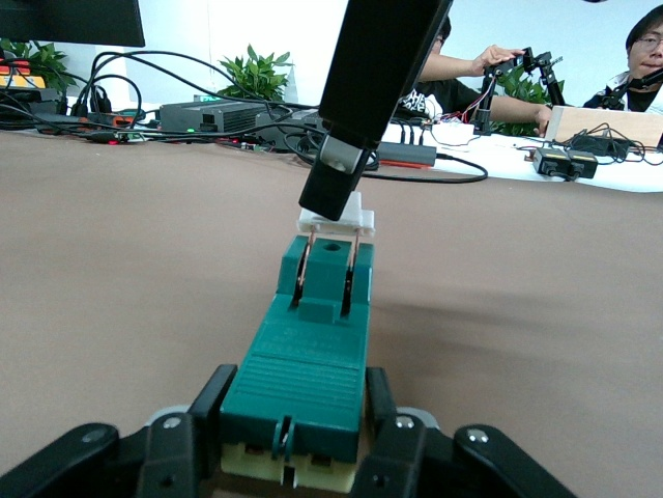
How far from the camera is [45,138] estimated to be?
62.9cm

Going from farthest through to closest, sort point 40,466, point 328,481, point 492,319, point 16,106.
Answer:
1. point 16,106
2. point 492,319
3. point 328,481
4. point 40,466

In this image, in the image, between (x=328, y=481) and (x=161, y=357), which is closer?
(x=328, y=481)

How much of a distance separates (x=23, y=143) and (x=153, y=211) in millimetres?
391

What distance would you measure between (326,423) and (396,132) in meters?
0.650

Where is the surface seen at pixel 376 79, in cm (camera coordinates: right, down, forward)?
(1.6, -6.5, 14.8)

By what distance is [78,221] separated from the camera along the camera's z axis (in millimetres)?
327

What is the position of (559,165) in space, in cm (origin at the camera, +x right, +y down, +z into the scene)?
(37.6, -14.7, 66.4)

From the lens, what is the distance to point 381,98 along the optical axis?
0.496 ft

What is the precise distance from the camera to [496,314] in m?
0.240

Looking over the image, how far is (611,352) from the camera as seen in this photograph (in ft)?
0.698

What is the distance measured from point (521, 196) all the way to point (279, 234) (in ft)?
1.080

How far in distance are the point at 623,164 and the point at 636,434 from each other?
2.883 ft

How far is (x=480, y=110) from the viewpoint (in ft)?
3.796

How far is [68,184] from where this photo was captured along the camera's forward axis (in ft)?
1.378

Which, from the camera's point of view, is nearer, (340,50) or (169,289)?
(340,50)

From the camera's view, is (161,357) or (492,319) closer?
(161,357)

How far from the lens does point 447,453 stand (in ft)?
0.356

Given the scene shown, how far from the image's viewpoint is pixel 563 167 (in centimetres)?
66.4

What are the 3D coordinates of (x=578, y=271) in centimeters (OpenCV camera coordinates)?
(18.7, 1.4, 30.6)

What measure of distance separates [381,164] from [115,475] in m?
0.560

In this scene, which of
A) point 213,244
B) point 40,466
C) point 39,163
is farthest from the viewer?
point 39,163
